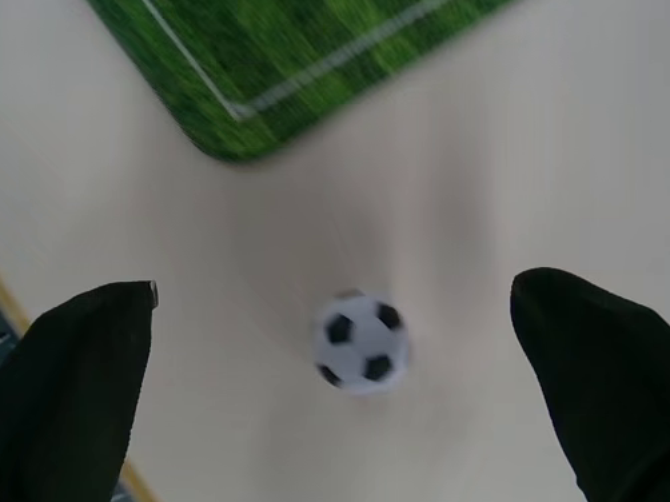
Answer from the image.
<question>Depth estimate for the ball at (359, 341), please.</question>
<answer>5.0 in</answer>
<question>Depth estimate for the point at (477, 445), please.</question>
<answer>4.9 in</answer>
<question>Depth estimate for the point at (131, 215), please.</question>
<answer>5.4 in</answer>
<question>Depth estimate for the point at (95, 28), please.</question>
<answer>6.2 in</answer>
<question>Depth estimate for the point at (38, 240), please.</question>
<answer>5.3 in</answer>
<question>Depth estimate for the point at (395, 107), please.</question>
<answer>6.1 in</answer>
